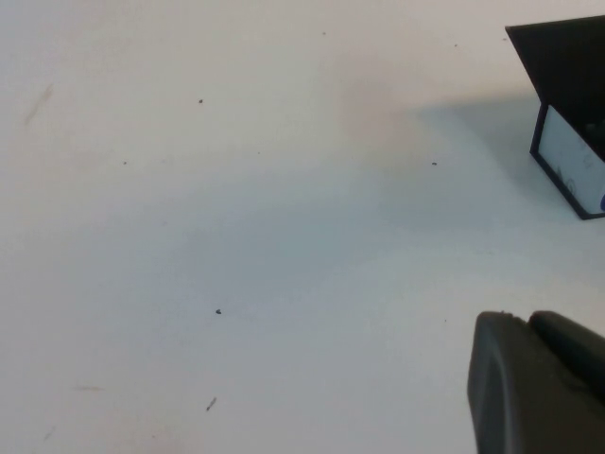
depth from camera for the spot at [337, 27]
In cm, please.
53.3
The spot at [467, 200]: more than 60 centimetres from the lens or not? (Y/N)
N
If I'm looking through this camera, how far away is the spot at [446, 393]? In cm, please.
24.8
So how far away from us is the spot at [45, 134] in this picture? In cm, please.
44.6
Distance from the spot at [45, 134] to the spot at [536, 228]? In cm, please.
35.9
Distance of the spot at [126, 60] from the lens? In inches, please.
20.9
